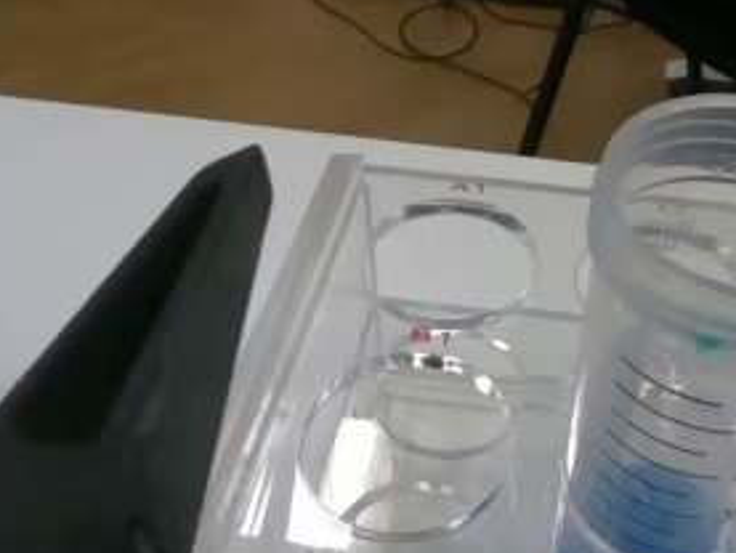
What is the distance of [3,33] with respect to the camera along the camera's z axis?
173.0cm

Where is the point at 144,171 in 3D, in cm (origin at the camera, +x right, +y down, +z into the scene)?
(-6.6, -3.3, 27.4)

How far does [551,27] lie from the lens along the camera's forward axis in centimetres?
166.0

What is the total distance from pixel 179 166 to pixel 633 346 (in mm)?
215

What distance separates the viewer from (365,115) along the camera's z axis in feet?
4.867

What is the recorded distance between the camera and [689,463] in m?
0.085

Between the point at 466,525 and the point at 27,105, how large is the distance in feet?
0.717

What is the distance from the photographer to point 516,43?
1.624m

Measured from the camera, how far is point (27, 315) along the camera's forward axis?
0.780 feet

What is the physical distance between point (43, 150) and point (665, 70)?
4.797ft

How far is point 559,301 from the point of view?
0.713ft

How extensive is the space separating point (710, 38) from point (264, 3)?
1.122m

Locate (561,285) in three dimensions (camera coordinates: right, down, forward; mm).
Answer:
(50, 2, 218)

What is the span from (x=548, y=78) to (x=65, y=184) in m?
0.873

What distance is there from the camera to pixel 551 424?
0.631 feet

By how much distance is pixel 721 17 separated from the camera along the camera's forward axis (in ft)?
2.743

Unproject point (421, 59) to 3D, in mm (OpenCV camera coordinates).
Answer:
(103, -408, 1599)

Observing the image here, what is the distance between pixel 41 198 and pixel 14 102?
0.191ft
